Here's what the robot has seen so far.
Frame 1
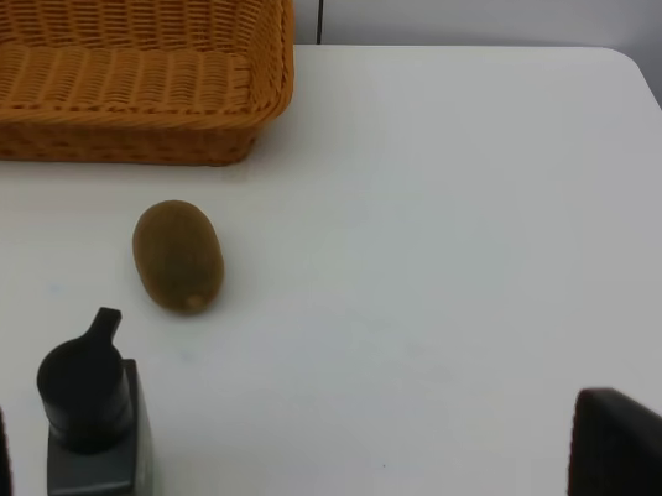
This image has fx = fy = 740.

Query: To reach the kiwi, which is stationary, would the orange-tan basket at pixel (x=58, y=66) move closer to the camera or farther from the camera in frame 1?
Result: closer
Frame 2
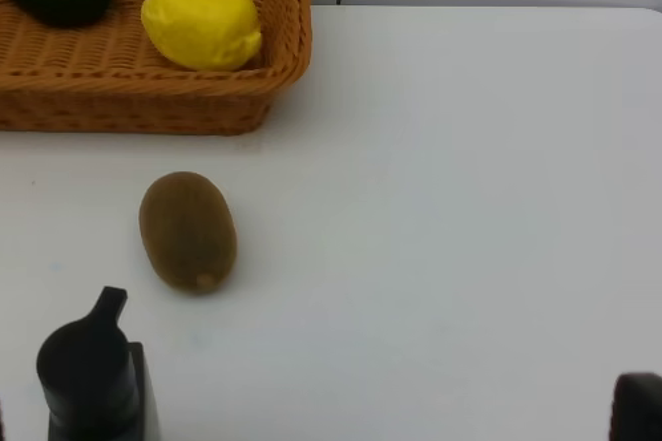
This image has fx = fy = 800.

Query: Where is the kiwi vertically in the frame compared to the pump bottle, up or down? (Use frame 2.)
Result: up
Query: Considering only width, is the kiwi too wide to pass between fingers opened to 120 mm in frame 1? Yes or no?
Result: No.
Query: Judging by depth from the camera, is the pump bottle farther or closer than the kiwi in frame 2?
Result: closer
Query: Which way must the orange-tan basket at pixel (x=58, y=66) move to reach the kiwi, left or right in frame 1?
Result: right
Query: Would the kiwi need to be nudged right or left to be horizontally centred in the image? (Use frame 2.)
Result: right
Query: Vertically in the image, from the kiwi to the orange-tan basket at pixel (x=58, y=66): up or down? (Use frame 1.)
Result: up
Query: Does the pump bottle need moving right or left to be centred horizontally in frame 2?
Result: right
